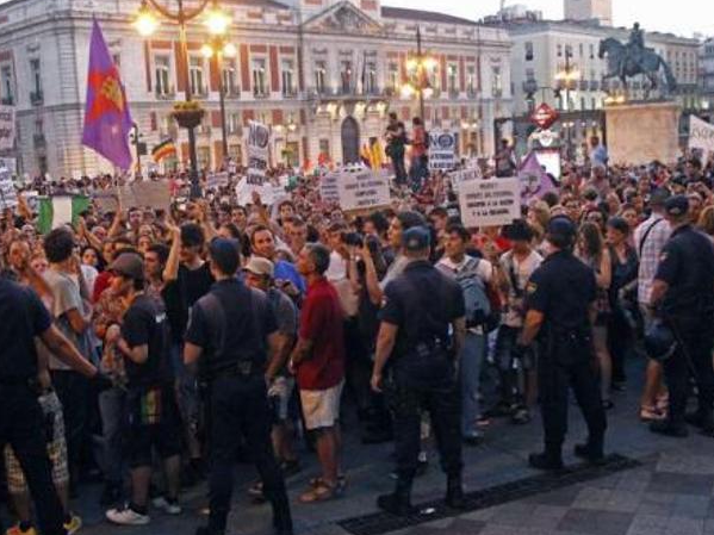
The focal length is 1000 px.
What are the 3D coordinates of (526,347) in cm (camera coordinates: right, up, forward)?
(127, -60, 757)

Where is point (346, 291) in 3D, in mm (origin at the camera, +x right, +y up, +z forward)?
(-86, -189, 7937)

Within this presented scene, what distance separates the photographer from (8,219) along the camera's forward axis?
42.9 ft

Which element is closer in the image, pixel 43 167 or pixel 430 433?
pixel 430 433

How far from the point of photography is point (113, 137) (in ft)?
46.3

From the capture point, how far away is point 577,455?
7268 mm

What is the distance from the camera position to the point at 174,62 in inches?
2453

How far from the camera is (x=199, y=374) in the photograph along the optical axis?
5877 millimetres

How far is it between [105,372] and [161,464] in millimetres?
708

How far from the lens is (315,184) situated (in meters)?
27.8

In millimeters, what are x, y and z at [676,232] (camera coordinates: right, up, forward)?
(2420, 262, 7682)

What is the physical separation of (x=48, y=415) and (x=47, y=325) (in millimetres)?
598

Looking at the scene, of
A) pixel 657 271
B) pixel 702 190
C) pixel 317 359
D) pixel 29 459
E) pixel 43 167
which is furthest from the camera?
pixel 43 167

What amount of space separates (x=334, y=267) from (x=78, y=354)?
295 cm

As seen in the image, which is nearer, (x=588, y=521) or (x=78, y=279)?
(x=588, y=521)

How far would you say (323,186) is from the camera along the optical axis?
13.4 meters

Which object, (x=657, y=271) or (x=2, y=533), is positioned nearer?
(x=2, y=533)

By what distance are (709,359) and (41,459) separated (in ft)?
16.3

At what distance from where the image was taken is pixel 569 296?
6904mm

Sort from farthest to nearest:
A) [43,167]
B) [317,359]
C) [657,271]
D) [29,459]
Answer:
1. [43,167]
2. [657,271]
3. [317,359]
4. [29,459]

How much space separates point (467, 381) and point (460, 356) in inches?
25.6

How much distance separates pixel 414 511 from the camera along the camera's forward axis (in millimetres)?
6358

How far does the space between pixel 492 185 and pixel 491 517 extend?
3605 millimetres
